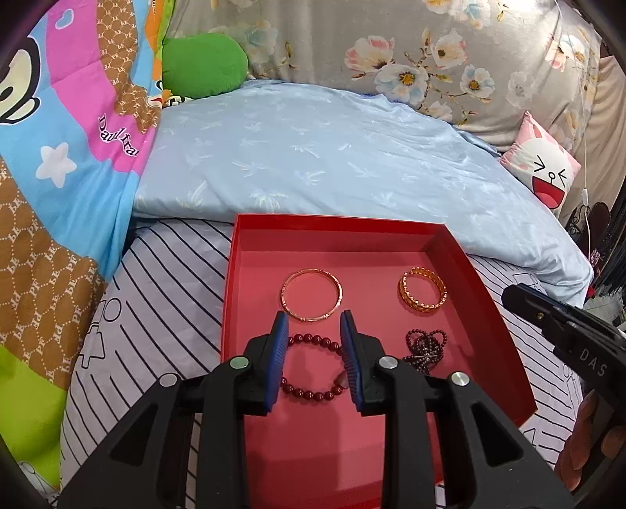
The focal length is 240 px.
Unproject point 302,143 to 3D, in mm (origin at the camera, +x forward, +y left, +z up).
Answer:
(382, 18, 191)

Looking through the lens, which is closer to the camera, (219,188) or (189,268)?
(189,268)

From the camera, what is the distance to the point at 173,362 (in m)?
0.156

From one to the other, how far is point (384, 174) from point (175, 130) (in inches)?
15.29

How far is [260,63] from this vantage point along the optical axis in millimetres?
697

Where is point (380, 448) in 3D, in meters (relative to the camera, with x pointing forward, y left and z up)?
(0.134, -0.051, -0.147)

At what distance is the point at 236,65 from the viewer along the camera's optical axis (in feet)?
2.045

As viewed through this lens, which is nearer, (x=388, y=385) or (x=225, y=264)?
(x=388, y=385)

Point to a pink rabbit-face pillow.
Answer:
[542, 165]

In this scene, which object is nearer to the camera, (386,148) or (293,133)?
(293,133)

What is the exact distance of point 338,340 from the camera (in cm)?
19.7

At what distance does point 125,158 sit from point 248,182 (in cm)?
21.0

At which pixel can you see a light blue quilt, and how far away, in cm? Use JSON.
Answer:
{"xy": [313, 157], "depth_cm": 34.9}

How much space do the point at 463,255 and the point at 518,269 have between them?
21.9 centimetres

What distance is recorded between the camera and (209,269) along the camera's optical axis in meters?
0.226

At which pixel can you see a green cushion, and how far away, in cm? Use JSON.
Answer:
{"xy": [204, 65], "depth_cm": 53.0}

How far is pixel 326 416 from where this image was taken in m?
0.150

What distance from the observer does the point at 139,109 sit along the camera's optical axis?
0.998 feet

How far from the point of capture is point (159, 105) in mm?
359

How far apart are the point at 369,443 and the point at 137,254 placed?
0.952ft
